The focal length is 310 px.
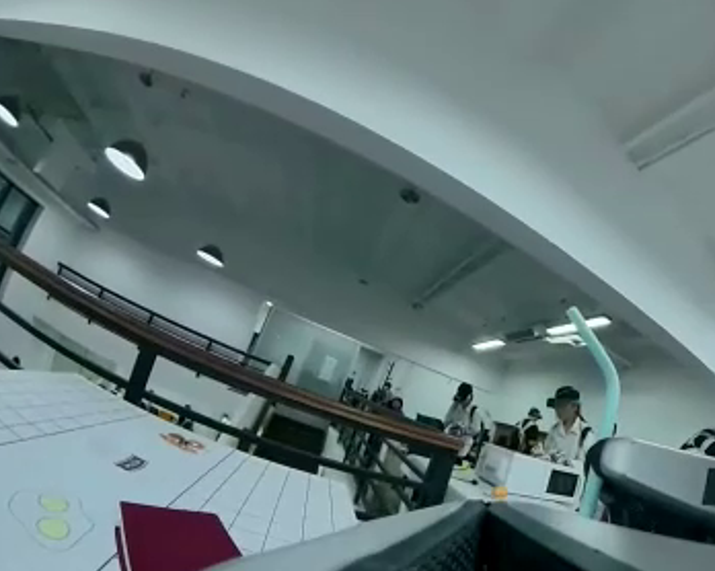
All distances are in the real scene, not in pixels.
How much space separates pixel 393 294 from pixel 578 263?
418.4 centimetres

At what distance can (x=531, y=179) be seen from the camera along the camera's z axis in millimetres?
1566

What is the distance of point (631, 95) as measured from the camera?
156.4cm

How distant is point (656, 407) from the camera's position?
2.519m

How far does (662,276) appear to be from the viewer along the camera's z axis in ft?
5.173

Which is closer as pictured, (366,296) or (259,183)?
(259,183)

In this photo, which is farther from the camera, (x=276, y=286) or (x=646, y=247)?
(x=276, y=286)

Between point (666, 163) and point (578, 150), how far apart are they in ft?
2.872

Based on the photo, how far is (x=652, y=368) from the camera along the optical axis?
2874mm

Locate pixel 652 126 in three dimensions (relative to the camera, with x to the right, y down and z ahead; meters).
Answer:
(1.921, -1.310, 1.509)

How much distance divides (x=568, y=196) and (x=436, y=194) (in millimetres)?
833

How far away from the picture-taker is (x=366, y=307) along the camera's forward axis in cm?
556.4

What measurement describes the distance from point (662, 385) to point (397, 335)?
4285 mm

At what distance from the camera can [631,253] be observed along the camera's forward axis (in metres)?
1.564

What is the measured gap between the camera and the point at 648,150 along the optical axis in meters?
1.675

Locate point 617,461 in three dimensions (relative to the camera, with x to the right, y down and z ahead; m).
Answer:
(0.121, 0.084, 0.097)

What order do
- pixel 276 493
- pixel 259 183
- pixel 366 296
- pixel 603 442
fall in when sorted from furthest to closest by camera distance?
pixel 366 296 > pixel 259 183 > pixel 276 493 > pixel 603 442
